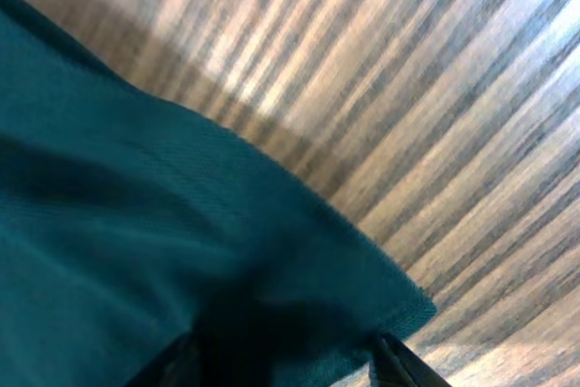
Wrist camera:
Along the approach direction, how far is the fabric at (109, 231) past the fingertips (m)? 0.012 m more.
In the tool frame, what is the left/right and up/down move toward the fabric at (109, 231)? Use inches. You'd move 1.7 in to the left and 1.0 in up.
